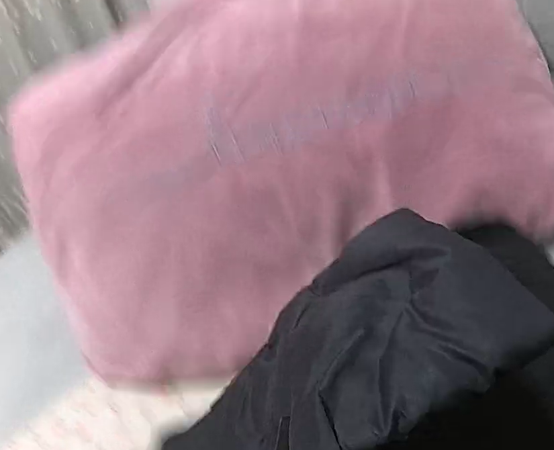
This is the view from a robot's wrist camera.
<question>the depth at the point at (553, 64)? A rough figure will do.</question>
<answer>419 mm</answer>
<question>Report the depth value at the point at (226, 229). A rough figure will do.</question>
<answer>315 mm</answer>
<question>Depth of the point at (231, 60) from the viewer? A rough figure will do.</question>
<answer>330 mm</answer>
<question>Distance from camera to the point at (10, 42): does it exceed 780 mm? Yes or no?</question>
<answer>Yes</answer>
